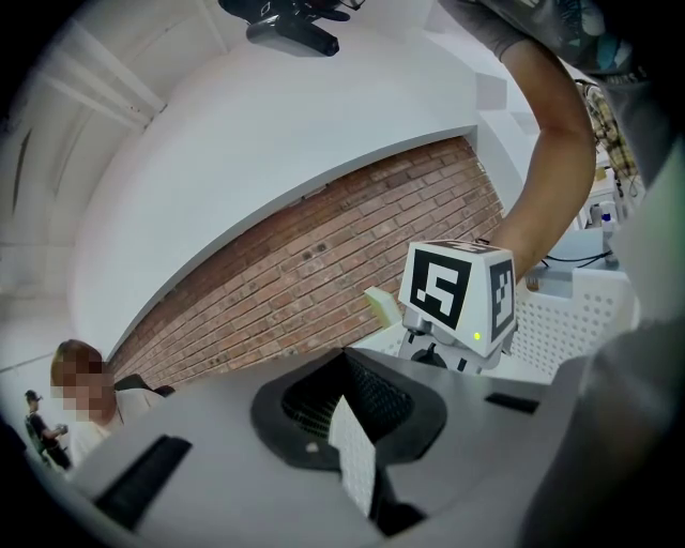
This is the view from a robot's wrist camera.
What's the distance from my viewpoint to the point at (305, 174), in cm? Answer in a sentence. The range from the camera to the point at (305, 174) is 52.9 cm.
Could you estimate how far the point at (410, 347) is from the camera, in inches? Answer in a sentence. Along the camera's viewing axis, the point at (410, 347) is 6.6 in out.
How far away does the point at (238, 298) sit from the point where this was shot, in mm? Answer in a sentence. The camera is separated from the point at (238, 298) by 674 mm.
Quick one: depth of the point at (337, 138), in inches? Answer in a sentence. The camera sees the point at (337, 138) at a depth of 20.6 in.
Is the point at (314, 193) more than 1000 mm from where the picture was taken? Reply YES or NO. NO
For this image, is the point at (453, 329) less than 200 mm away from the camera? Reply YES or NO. YES
